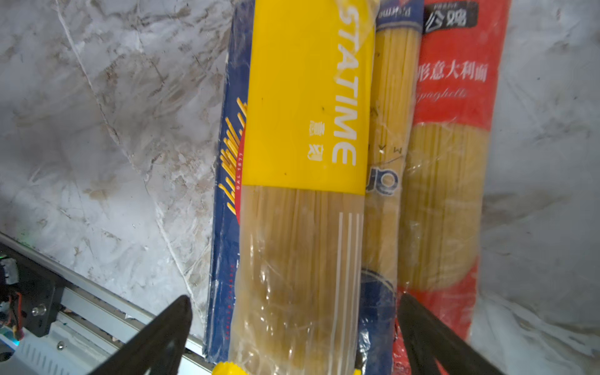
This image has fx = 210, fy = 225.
The straight-line distance between the gripper tips and the red-wrapped spaghetti pack at (465, 26) is 20.2 centimetres.
My fingers reach the yellow pack at (311, 67) once I move 1.1 centimetres right, 9.0 centimetres up and 8.1 centimetres forward.
The side-to-side move that centers the gripper on the yellow-ended pasta pack at (303, 152) is 0.6 centimetres right.
